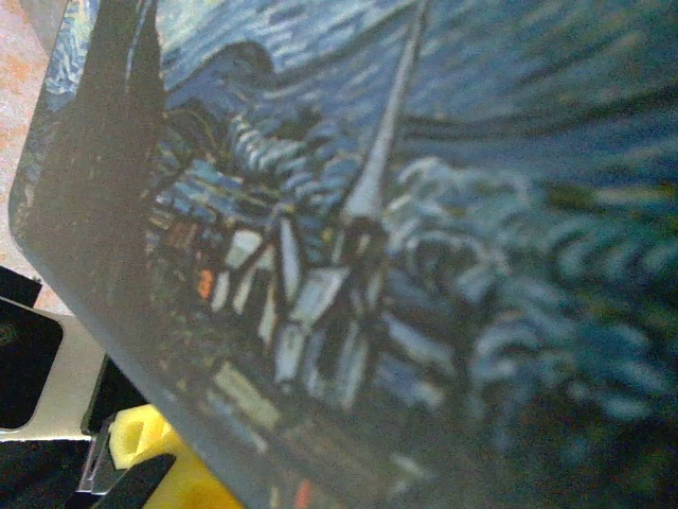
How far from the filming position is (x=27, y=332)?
0.480 feet

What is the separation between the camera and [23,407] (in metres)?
0.143

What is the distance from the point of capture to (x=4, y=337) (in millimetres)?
141

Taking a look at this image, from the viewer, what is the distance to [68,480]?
0.198 meters

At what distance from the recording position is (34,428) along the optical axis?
14.5 centimetres

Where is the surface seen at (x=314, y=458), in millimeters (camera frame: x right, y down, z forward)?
(-4, 27, 55)

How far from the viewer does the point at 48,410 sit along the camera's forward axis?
14.8 centimetres

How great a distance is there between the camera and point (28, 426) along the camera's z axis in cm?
14.4

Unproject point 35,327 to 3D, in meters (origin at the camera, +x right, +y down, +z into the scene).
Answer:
(-0.111, 0.028, 0.148)

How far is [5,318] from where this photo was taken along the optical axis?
142 millimetres

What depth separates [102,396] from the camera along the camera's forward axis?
0.160 m

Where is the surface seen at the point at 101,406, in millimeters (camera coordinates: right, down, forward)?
(-94, 60, 159)
